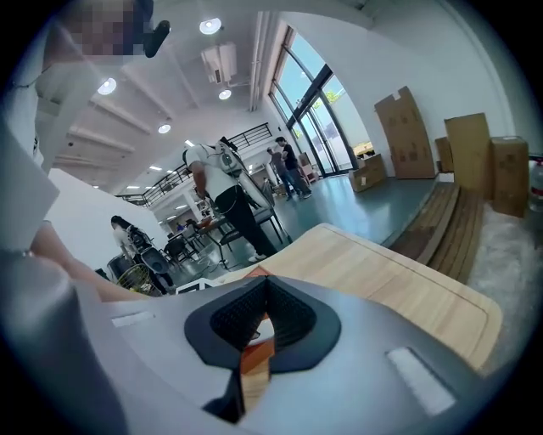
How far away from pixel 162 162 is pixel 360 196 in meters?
7.787

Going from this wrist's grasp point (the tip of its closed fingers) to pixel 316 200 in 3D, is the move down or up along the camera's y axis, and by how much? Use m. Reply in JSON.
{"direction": "up", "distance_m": 0.376}

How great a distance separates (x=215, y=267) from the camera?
1.901 metres

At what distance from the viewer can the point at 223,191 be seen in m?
1.069

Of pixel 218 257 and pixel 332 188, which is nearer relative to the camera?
pixel 218 257

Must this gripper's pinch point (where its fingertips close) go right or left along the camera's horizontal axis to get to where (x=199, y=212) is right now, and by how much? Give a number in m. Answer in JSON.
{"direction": "left", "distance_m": 3.444}

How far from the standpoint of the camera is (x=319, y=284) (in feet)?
1.178

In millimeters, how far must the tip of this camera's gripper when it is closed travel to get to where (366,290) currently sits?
326

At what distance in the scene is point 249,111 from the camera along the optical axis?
5.351 metres

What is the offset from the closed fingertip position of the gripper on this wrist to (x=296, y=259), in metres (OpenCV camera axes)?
(0.119, 0.139, 0.421)

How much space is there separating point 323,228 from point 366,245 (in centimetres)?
27.1

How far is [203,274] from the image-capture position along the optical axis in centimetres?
183.1

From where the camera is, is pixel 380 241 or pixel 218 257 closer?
pixel 380 241

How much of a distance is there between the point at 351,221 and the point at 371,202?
470 millimetres

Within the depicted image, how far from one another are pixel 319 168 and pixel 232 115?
4.874 m

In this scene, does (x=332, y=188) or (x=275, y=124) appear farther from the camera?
(x=275, y=124)

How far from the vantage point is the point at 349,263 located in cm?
36.6

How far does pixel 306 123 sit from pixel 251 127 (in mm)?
3136

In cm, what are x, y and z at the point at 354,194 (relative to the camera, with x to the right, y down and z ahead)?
(144.1, -33.9, 196.9)

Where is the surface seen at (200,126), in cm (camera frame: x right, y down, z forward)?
(-335.3, -426.9, 504.0)

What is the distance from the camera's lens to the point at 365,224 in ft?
3.902

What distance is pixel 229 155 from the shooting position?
3.567 feet

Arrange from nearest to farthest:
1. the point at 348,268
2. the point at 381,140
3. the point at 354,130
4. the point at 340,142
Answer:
the point at 348,268 < the point at 381,140 < the point at 354,130 < the point at 340,142

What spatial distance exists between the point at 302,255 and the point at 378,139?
103.11 inches

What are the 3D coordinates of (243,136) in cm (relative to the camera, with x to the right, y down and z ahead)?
(-131.7, -380.0, 561.6)

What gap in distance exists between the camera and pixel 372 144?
185.5 centimetres

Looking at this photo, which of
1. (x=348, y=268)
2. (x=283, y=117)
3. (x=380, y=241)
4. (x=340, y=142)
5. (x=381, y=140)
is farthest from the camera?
(x=283, y=117)
